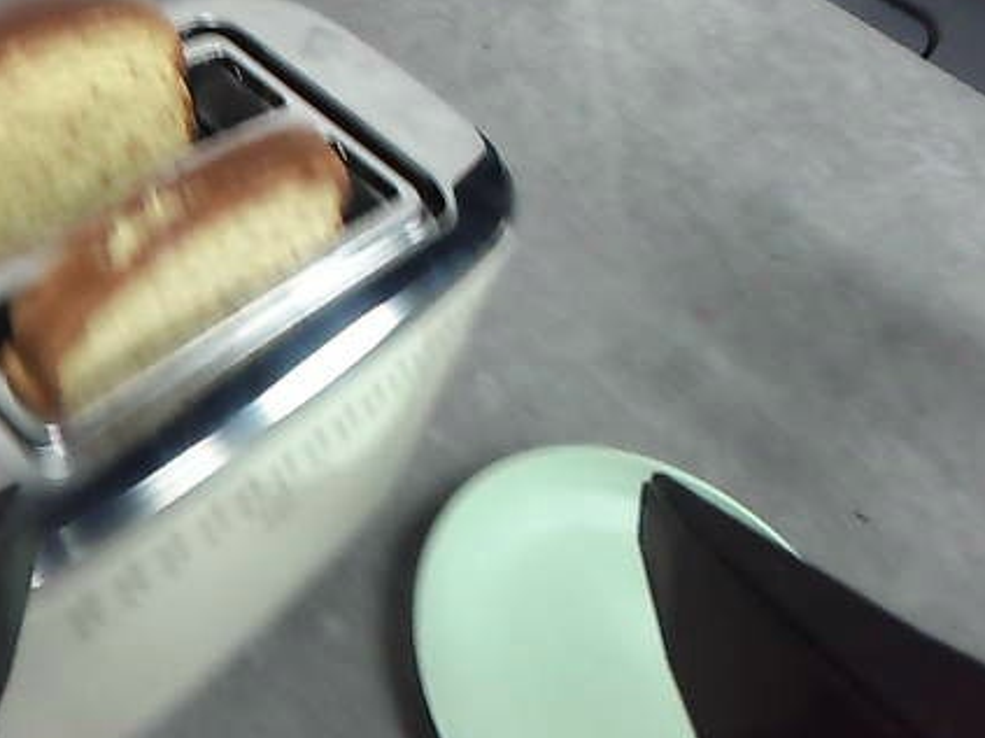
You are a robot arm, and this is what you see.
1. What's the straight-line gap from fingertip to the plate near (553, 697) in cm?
The gap is 34.8 centimetres.
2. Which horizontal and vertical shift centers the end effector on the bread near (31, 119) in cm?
Shift it 8.7 centimetres to the left and 0.3 centimetres up.
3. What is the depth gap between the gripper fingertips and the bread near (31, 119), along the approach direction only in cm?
18.4 centimetres.
